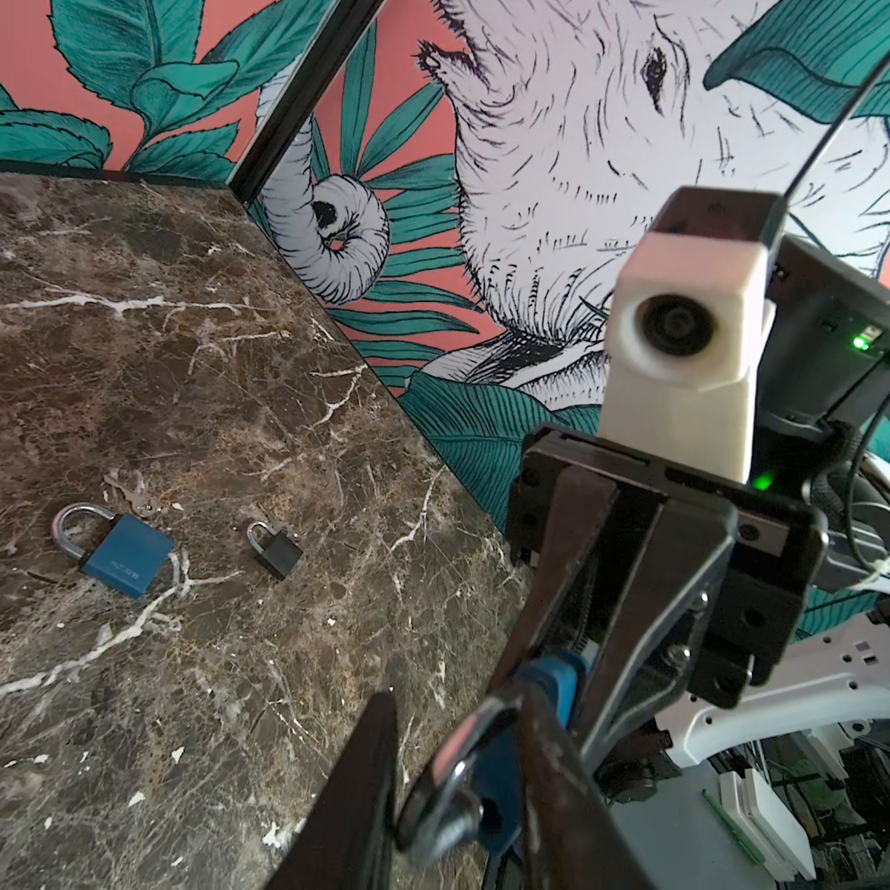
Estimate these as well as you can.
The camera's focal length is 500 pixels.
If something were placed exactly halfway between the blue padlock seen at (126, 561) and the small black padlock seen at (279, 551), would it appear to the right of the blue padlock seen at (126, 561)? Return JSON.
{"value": "yes"}
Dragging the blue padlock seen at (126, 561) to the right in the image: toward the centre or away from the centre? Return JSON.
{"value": "toward the centre"}
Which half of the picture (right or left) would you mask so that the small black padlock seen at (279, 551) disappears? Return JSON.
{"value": "left"}
